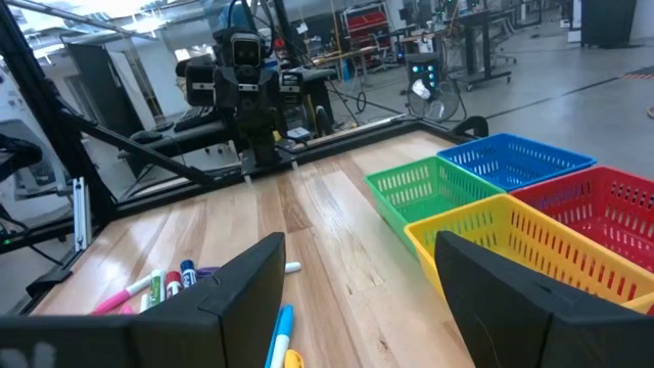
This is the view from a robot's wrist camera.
If the goal is alignment with the blue marker near <187, 264>, is the correct sideways move for the gripper right or left?
left
Is the red basket near <598, 199> located right of the jaws in this frame?
yes
Starting at the red basket near <598, 199> in the picture, would you move down or up to reach the blue marker near <187, 264>?
down
Would advancing the gripper 50 centimetres along its pointing direction carry the fingertips beyond the point level with the red basket near <598, 199>?
yes
